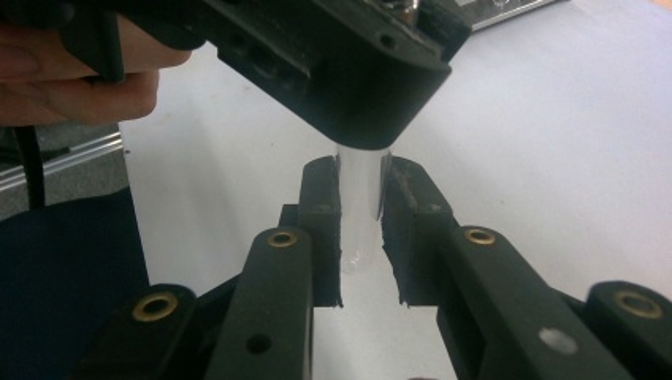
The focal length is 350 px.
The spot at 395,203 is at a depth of 9 cm.
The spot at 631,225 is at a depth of 20 cm.
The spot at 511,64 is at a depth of 29 cm.
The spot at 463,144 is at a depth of 24 cm.
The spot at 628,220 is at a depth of 20 cm.
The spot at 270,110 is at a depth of 27 cm.
